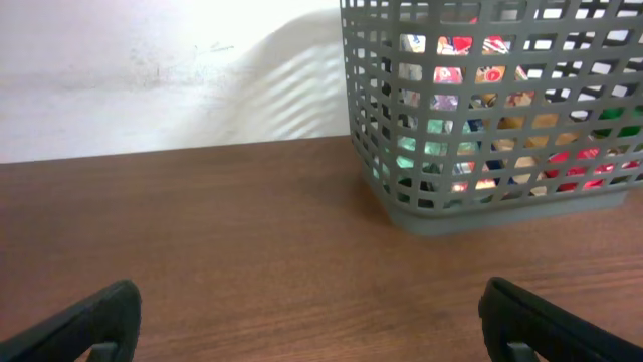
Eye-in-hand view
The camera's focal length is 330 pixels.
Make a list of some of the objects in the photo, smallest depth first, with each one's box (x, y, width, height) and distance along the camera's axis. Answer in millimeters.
- gray plastic basket: [342, 0, 301, 234], 282 mm
- colorful snack package: [397, 120, 80, 48], 299 mm
- colorful snack package: [593, 107, 50, 31], 322 mm
- colorful snack package: [451, 161, 45, 31], 328 mm
- colorful snack package: [546, 147, 94, 45], 350 mm

